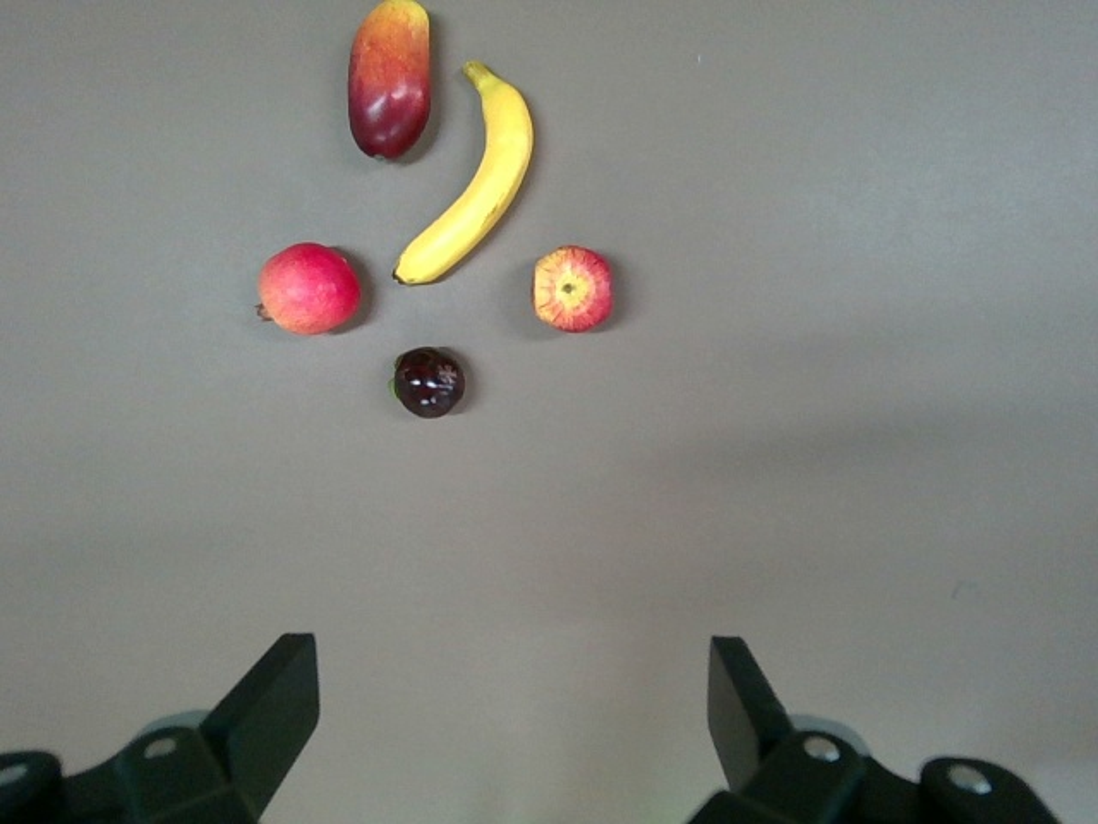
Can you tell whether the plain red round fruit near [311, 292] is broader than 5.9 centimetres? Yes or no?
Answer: yes
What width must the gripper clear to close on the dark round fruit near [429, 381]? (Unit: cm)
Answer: 6.1 centimetres
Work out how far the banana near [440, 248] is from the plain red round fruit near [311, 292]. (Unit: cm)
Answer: 11.0 centimetres
